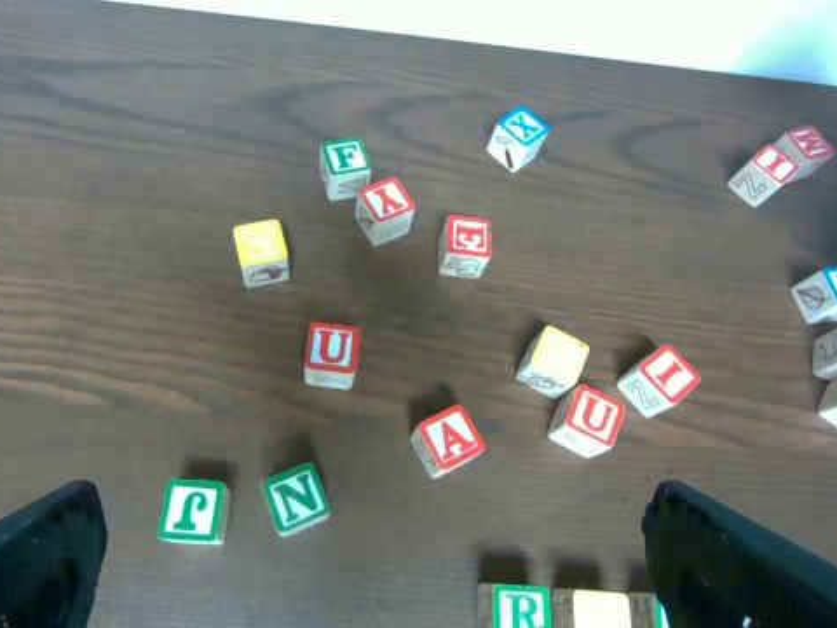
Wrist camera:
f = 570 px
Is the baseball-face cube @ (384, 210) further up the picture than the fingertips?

Yes.

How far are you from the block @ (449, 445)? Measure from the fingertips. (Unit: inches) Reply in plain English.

Distance from the claw tips to the block @ (449, 445) is estimated at 9.0 in.

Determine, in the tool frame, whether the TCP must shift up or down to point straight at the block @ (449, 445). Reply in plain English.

In gripper coordinates, pointing straight at the block @ (449, 445) requires the gripper to move down.

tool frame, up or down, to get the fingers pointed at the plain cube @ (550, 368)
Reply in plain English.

To aim directly at the plain cube @ (550, 368), the end effector must shift, in its own frame, down.

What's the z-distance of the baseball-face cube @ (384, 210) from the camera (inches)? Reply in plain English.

The baseball-face cube @ (384, 210) lies at roughly 14.9 in from the camera.

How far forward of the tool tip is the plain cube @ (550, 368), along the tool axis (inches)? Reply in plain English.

Along the gripper's pointing direction, the plain cube @ (550, 368) lies ahead of the fingertips by 8.8 in.

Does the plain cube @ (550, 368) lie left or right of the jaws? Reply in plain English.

Compared with the jaws, the plain cube @ (550, 368) is off to the right.

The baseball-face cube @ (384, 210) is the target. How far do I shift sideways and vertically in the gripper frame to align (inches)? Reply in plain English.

To center the baseball-face cube @ (384, 210) on the tool axis, the gripper moves 0.4 in to the right and 1.3 in down.

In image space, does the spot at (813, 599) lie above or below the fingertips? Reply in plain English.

In the picture, the spot at (813, 599) is below the fingertips.

